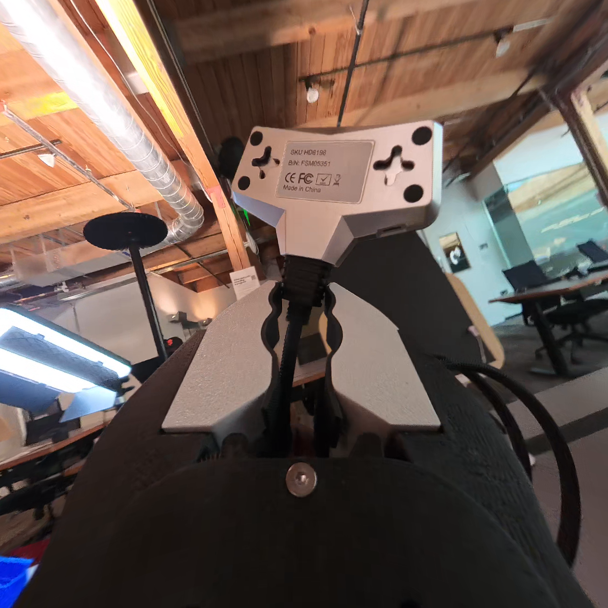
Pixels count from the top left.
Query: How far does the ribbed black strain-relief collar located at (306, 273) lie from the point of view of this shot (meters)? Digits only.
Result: 0.12
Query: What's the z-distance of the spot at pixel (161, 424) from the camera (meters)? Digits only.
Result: 0.06
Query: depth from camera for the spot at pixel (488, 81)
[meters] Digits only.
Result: 3.36
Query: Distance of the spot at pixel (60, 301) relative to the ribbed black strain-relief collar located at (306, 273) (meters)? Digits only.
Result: 6.04
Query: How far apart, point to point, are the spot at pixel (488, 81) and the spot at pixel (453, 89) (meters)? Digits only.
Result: 0.51
